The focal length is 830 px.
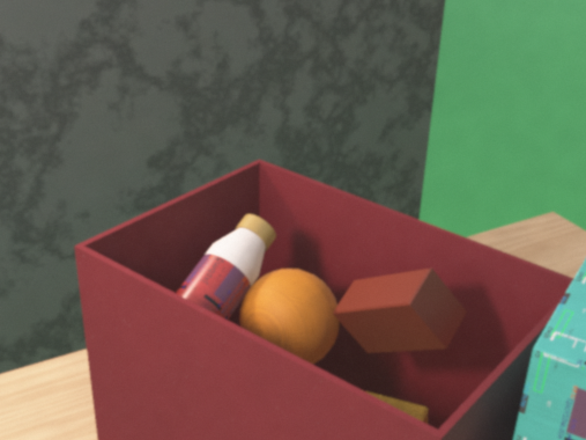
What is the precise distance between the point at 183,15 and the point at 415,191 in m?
0.53

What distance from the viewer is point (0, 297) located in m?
1.10

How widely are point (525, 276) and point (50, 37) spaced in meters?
0.65

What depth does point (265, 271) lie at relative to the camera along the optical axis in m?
0.78

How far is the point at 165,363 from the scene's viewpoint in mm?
577

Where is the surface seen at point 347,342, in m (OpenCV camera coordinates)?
(0.049, 0.109, 0.741)

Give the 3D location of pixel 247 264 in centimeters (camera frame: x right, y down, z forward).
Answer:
(-3.4, 3.4, 63.2)

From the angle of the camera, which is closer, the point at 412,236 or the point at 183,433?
the point at 183,433

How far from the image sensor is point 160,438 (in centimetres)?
62.0

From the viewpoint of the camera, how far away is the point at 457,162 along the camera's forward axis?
9.530 feet

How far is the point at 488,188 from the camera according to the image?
2.73m

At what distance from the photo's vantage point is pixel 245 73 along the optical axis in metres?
1.14

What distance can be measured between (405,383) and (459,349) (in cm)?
7.5

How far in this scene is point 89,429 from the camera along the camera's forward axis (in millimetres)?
745

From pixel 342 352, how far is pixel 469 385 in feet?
0.42
